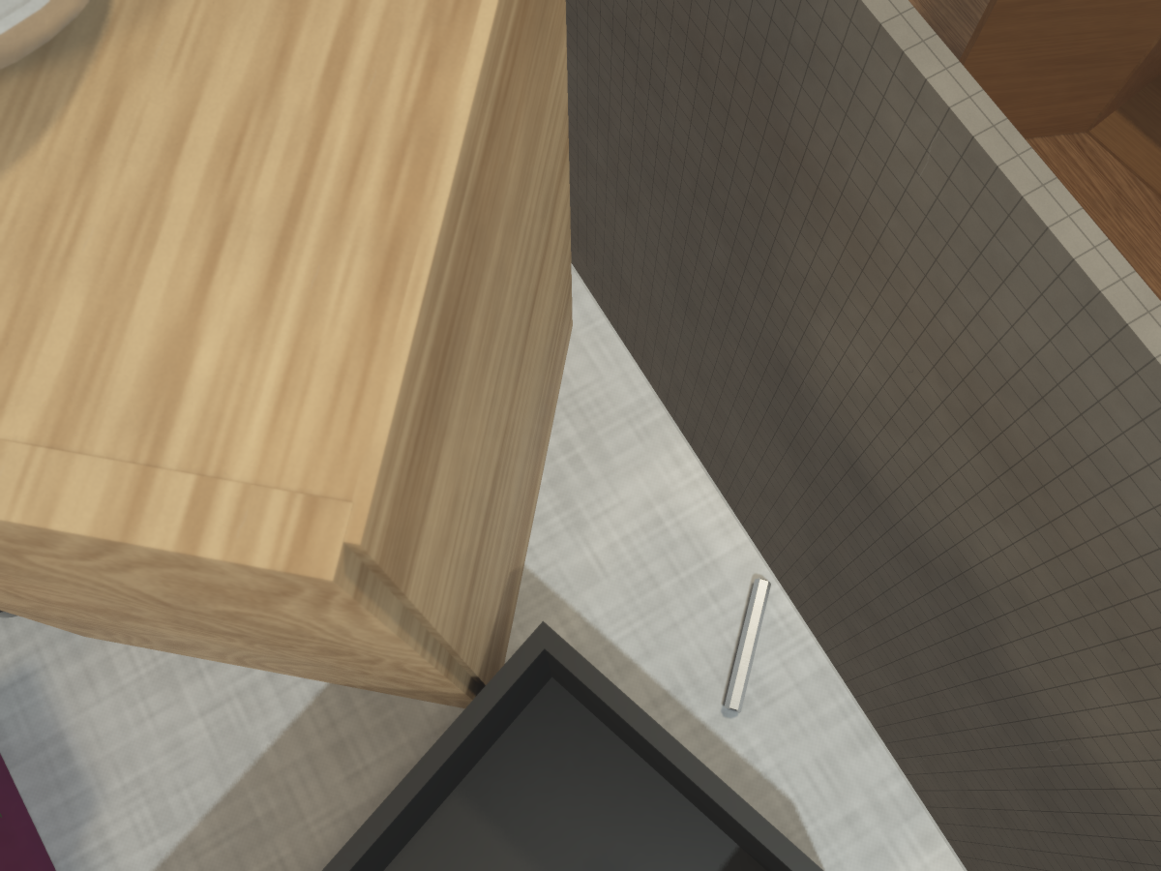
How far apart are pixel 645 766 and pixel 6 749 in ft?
1.101

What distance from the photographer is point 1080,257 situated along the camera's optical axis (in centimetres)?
48.1

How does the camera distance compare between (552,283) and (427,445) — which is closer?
(427,445)

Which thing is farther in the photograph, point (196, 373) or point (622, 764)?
point (622, 764)

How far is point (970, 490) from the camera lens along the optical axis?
68.1 centimetres

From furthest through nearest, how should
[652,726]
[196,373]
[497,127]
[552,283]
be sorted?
[552,283], [652,726], [497,127], [196,373]

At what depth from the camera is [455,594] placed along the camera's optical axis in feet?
1.167

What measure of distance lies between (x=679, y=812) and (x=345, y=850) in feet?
0.614

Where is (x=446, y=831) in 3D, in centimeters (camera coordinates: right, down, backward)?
(-6.8, 20.2, -54.2)

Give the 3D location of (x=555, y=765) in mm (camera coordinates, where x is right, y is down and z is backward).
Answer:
(-13, 172, -552)

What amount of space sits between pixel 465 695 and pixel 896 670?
63.9 centimetres

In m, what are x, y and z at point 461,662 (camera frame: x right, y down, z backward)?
(-0.046, 0.088, -0.413)

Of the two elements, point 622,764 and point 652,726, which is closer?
point 652,726

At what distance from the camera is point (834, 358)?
768 mm

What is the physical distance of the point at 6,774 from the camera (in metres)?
0.549

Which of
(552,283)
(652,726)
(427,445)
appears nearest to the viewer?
(427,445)

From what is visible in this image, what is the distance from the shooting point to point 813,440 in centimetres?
88.9

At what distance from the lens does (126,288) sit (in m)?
0.235

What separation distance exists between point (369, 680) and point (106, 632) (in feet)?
0.427

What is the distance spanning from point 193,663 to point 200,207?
0.393 metres

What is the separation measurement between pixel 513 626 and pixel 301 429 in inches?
14.53

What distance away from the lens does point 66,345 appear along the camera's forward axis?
0.231 meters

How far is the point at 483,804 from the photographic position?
21.49 inches
